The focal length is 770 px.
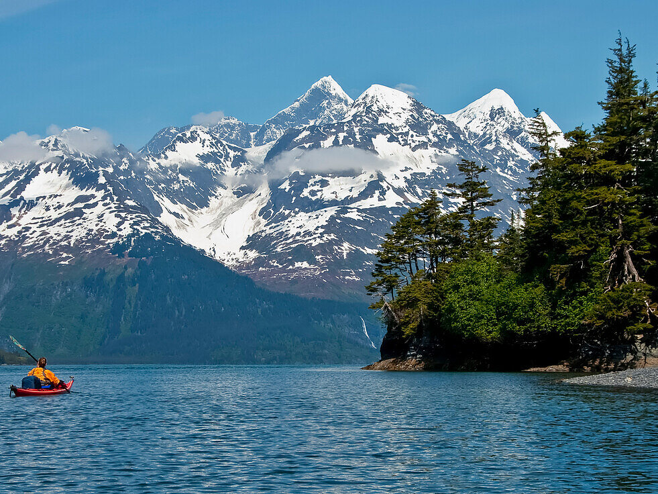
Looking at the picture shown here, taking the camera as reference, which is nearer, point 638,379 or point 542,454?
point 542,454

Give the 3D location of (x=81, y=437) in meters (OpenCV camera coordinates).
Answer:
(-14.92, 11.47, 46.84)

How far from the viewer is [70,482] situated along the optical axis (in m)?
32.1

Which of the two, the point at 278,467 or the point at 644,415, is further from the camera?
the point at 644,415

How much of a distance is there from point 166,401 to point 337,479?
5076 cm

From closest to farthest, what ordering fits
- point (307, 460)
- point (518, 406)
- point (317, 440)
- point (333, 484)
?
1. point (333, 484)
2. point (307, 460)
3. point (317, 440)
4. point (518, 406)

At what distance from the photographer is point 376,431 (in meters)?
46.8

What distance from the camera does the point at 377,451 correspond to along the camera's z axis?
39.0 m

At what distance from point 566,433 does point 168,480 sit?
22.8 m

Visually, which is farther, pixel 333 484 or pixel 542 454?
pixel 542 454

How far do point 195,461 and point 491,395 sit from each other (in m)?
40.6

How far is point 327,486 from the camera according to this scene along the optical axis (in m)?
30.2

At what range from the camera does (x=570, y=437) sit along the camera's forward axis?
4168 centimetres

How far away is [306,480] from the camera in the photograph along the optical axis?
3143cm

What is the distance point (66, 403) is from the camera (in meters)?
74.7

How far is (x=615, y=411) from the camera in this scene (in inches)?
2069

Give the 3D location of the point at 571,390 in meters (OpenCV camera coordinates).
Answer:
(22.76, 13.49, 72.34)

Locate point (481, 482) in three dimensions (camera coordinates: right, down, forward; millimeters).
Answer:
(6081, 9374, 30722)

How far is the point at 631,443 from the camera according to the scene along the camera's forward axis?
38912 mm

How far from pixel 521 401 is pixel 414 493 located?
36.7 meters

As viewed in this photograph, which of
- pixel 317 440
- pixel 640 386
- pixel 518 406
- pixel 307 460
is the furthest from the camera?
pixel 640 386

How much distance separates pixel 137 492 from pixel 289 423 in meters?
22.9

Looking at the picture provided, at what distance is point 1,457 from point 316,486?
1804 centimetres
